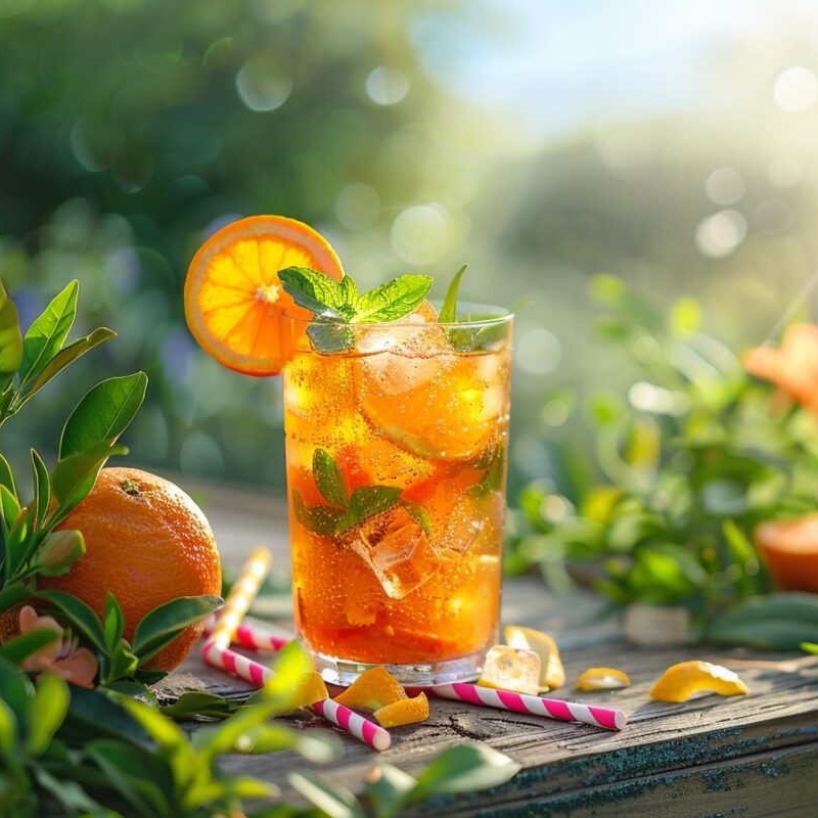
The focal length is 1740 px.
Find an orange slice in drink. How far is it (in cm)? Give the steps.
Pixel: (252, 290)
Edge pixels: (218, 362), (285, 219)
Span in pixels = sqrt((285 - 218)^2 + (362 - 219)^2) = 158 px
True span: about 6.0 cm
Distance = focal length * true span / span in pixels = 1740 * 6.0 / 158 = 66.1 cm
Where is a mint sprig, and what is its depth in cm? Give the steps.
Pixel: (347, 500)
Edge pixels: (294, 492), (429, 517)
Span in pixels = sqrt((429 - 294)^2 + (517 - 492)^2) = 137 px
True span: about 5.1 cm
Distance = focal length * true span / span in pixels = 1740 * 5.1 / 137 = 64.8 cm
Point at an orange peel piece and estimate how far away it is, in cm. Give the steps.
Pixel: (696, 682)
Edge pixels: (652, 686), (740, 680)
Span in pixels = sqrt((740 - 652)^2 + (686 - 680)^2) = 88 px
True span: about 3.4 cm
Distance = focal length * true span / span in pixels = 1740 * 3.4 / 88 = 67.2 cm
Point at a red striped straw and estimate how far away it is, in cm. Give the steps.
Pixel: (497, 695)
Edge pixels: (235, 633), (626, 725)
Span in pixels = sqrt((626 - 235)^2 + (725 - 633)^2) = 402 px
True span: about 14.9 cm
Distance = focal length * true span / span in pixels = 1740 * 14.9 / 402 = 64.5 cm
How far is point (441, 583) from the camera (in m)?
0.659
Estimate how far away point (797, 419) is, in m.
0.859
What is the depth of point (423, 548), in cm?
65.0
